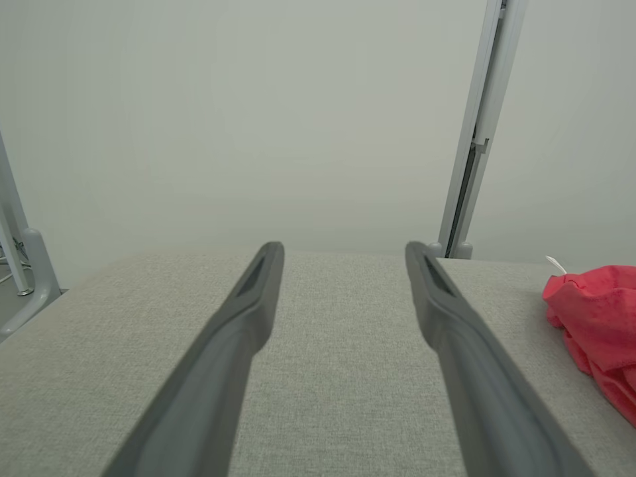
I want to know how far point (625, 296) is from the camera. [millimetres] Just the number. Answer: 223
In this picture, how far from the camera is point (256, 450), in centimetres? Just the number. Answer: 22.4
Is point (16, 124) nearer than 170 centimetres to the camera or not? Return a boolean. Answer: True
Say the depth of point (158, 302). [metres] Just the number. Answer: 0.374
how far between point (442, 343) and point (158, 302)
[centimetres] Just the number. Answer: 36.5
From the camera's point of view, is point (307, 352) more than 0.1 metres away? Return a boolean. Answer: True
